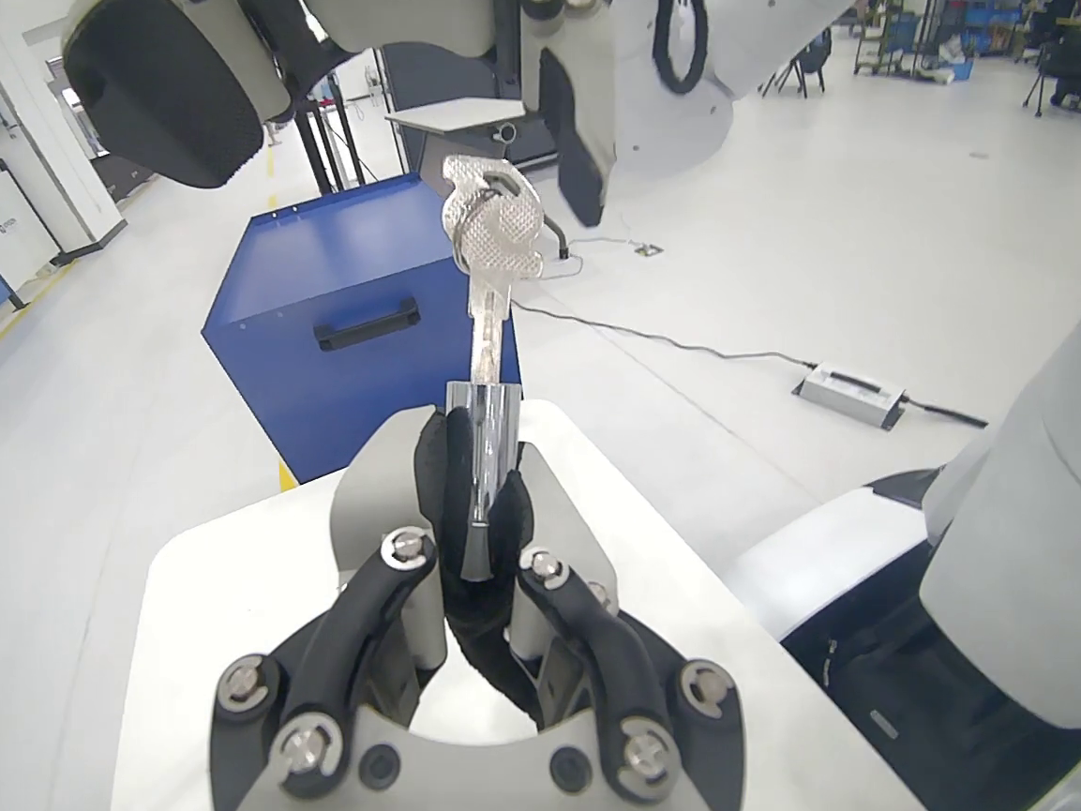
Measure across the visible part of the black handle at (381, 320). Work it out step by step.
True size ≈ 13.9 cm
Opposite edges: (317, 340), (418, 309)
Size in pixels = √((418 − 317)² + (340 − 309)²) = 106 px
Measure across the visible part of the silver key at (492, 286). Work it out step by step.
True size ≈ 5.7 cm
Opposite edges: (492, 159), (492, 382)
Size in pixels = 382 − 159 = 223 px
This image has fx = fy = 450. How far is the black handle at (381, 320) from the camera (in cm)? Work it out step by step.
Distance = focal length × true size / size in pixels = 450 × 13.9 / 106 = 59.0 cm
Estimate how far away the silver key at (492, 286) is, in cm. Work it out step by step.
Distance = focal length × true size / size in pixels = 450 × 5.7 / 223 = 11.5 cm
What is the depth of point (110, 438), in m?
1.978
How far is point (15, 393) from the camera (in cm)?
255.0
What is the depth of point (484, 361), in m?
0.112
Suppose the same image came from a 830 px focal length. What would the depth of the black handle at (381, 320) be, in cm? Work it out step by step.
Distance = focal length × true size / size in pixels = 830 × 13.9 / 106 = 108.8 cm
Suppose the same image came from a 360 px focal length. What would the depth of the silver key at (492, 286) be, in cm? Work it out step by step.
Distance = focal length × true size / size in pixels = 360 × 5.7 / 223 = 9.2 cm
